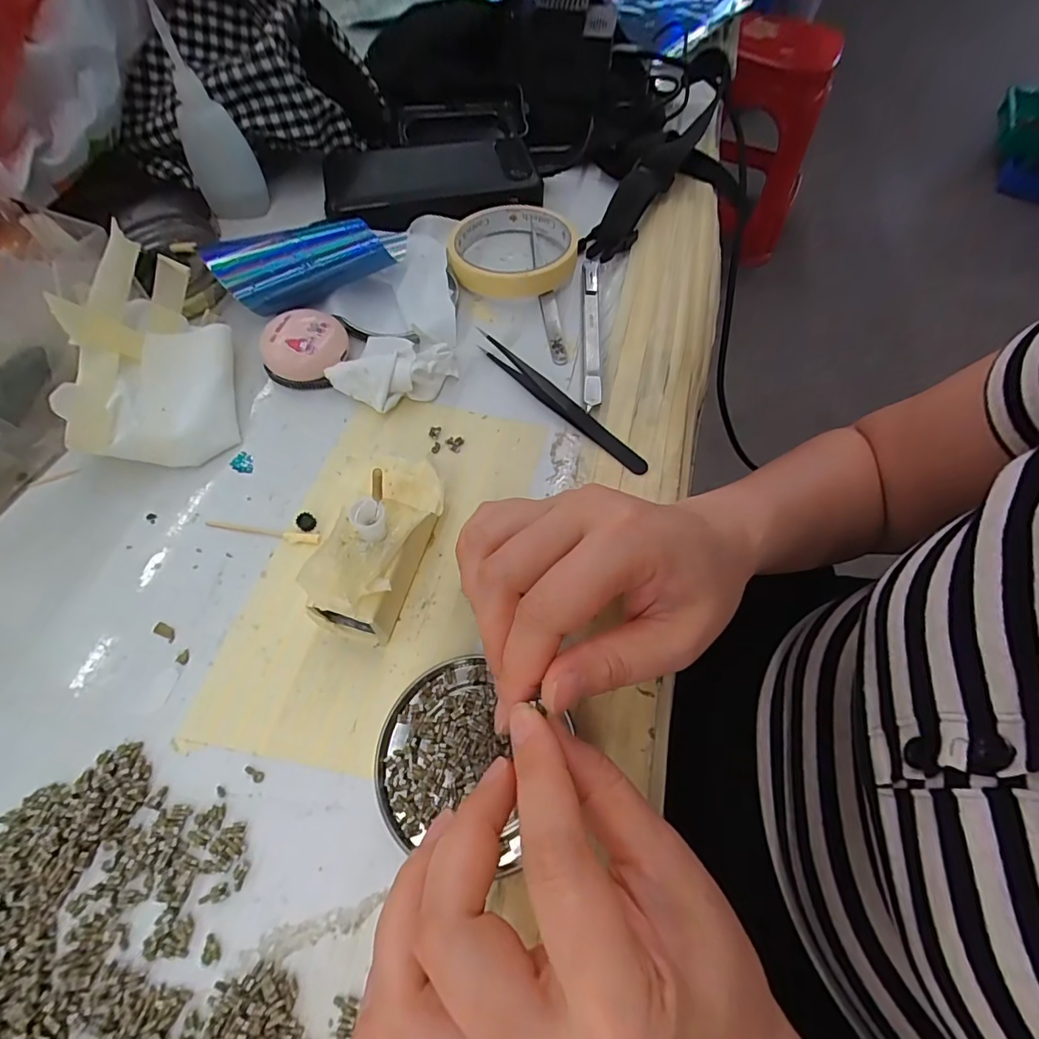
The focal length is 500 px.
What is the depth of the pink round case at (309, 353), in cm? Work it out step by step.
Edge pixels: (260, 348), (348, 348)
Physical span across the view ≈ 5.3 cm
Apparent span = 348 - 260 = 88 px
Distance from the camera = focal length * physical span / apparent span = 500 * 5.3 / 88 = 30.1 cm
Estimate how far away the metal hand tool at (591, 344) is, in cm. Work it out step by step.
Edge pixels: (592, 260), (591, 410)
Physical span across the view ≈ 9.7 cm
Apparent span = sqrt((592 - 591)^2 + (410 - 260)^2) = 150 px
Distance from the camera = focal length * physical span / apparent span = 500 * 9.7 / 150 = 32.3 cm
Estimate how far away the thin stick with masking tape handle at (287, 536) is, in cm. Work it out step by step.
Edge pixels: (207, 520), (319, 541)
Physical span across the view ≈ 5.8 cm
Apparent span = sqrt((319 - 207)^2 + (541 - 520)^2) = 114 px
Distance from the camera = focal length * physical span / apparent span = 500 * 5.8 / 114 = 25.4 cm
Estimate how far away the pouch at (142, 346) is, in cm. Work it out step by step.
Edge pixels: (114, 220), (114, 457)
Physical span across the view ≈ 12.5 cm
Apparent span = 457 - 220 = 237 px
Distance from the camera = focal length * physical span / apparent span = 500 * 12.5 / 237 = 26.4 cm
